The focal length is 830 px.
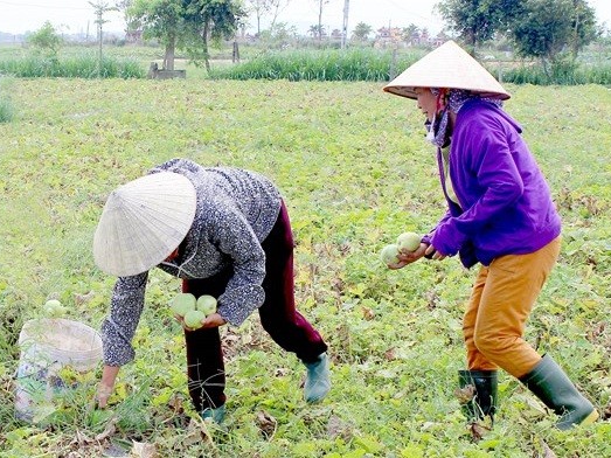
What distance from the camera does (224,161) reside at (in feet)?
28.9

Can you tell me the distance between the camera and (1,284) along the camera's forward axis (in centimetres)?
452

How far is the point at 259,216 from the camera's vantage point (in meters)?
3.11

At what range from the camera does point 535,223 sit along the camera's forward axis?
9.71 ft

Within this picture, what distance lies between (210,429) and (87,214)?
3.70 meters

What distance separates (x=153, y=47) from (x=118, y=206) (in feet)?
129

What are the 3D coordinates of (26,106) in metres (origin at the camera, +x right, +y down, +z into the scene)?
(-4.52, -1.98, 13.39)

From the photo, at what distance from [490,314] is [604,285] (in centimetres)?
207

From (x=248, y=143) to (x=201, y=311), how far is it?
717cm

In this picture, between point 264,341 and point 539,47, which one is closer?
point 264,341

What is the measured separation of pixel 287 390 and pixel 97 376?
828 mm

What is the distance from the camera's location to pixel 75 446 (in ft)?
9.95

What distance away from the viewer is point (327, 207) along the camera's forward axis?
686 centimetres

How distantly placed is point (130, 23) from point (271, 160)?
63.9 feet

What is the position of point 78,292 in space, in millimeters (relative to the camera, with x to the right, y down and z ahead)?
(-1293, 363, 4715)

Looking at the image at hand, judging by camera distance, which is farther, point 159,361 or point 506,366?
point 159,361

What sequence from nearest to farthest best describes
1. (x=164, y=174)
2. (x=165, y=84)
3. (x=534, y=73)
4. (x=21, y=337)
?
(x=164, y=174), (x=21, y=337), (x=165, y=84), (x=534, y=73)

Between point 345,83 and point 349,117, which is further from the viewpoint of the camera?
point 345,83

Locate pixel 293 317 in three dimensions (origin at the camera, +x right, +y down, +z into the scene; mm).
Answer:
(-48, 361, 3383)

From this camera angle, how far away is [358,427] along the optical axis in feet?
10.7

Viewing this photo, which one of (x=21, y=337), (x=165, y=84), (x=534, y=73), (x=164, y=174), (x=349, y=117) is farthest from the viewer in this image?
(x=534, y=73)

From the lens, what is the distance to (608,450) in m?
3.07

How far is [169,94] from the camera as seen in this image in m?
15.9
